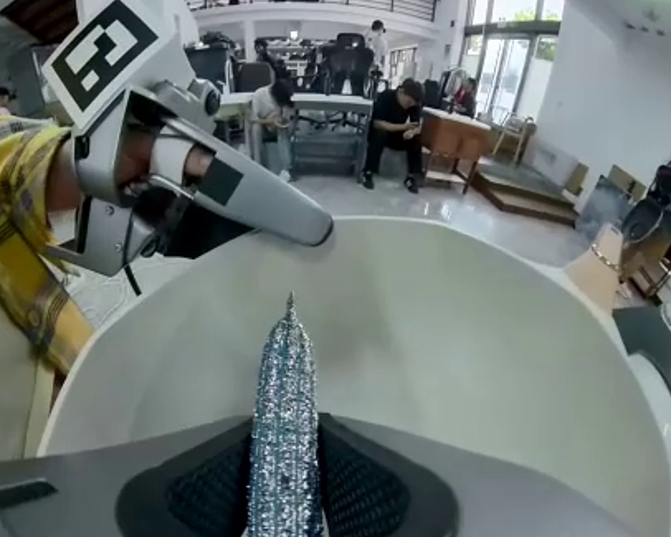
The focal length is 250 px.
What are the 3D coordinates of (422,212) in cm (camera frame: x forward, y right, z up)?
(221.7, 77.9, 50.4)

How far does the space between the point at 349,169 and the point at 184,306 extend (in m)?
2.93

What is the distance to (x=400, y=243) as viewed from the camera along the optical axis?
7.02 inches

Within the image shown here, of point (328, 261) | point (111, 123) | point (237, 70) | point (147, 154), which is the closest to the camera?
point (111, 123)

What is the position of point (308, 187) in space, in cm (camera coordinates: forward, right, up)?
(239.6, -25.3, 79.7)

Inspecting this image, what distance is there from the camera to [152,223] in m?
0.13

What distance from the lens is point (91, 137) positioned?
74 millimetres

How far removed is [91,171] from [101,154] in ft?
0.03

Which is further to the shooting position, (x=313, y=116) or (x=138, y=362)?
(x=313, y=116)

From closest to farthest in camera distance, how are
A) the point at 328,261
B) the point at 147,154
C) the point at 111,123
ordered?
1. the point at 111,123
2. the point at 147,154
3. the point at 328,261

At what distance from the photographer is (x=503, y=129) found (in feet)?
10.68

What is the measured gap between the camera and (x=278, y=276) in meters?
0.16

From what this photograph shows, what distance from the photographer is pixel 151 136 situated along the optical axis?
10.2cm

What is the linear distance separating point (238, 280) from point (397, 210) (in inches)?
86.00

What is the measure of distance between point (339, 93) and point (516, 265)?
119.35 inches

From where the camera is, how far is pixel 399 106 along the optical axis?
2219mm

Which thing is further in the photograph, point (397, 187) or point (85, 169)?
point (397, 187)

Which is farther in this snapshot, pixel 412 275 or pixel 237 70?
pixel 237 70

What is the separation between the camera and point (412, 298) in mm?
191

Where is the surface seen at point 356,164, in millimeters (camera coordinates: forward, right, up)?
(2744, 249, 1167)

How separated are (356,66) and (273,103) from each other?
1110 millimetres

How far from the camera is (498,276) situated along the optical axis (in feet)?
0.54

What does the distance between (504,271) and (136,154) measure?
0.24 metres
